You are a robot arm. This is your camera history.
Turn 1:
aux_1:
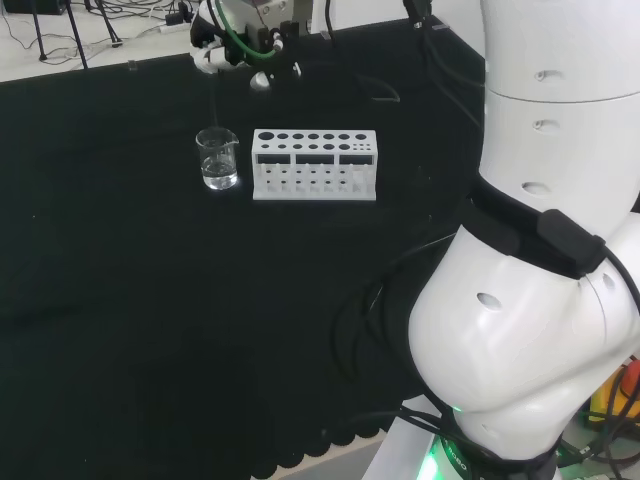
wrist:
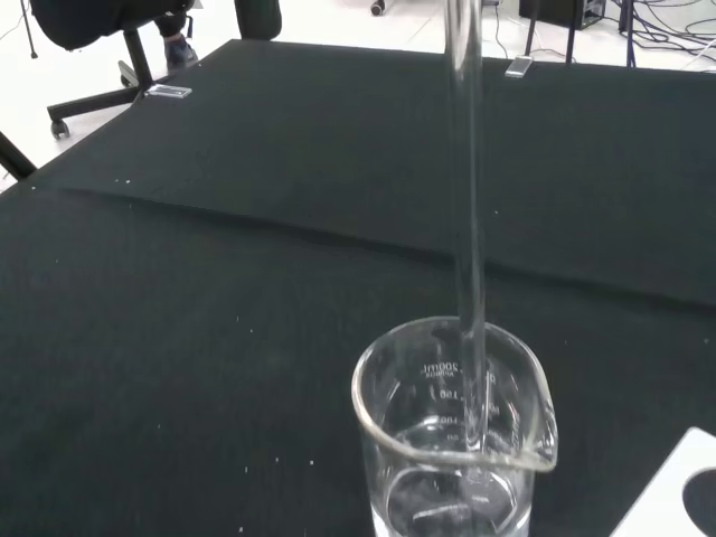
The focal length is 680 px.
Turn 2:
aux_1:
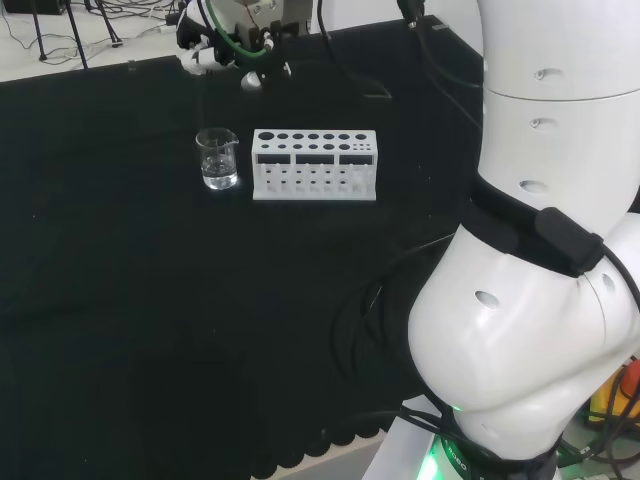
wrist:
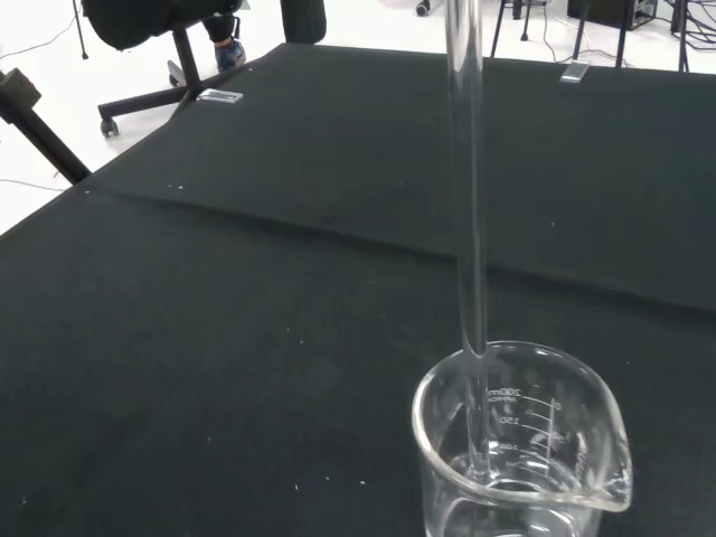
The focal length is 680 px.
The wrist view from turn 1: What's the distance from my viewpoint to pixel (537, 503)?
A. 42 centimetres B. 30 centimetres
B
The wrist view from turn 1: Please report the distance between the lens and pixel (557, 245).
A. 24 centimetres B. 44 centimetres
B
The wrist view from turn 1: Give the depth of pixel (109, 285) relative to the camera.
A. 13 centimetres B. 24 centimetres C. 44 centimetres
C
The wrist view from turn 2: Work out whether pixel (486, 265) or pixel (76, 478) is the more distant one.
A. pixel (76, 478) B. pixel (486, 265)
B
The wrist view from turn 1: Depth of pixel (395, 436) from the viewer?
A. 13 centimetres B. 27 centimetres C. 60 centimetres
B
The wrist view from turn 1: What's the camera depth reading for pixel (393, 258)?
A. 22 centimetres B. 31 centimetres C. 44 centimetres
C
